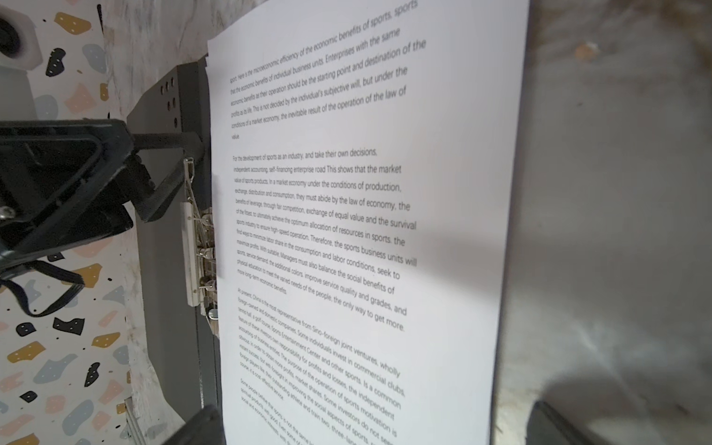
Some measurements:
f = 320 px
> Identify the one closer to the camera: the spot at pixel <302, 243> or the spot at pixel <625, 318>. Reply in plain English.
In this photo, of the spot at pixel <302, 243> and the spot at pixel <625, 318>, the one closer to the camera is the spot at pixel <625, 318>.
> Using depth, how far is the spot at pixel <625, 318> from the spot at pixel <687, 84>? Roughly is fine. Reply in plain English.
The spot at pixel <687, 84> lies at a distance from the spot at pixel <625, 318> of about 2 in.
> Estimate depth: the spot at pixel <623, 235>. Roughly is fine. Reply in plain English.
Relative to the camera, the spot at pixel <623, 235> sits at a depth of 3 in.
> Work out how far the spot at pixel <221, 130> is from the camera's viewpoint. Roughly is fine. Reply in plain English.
The depth of the spot at pixel <221, 130> is 9 in.
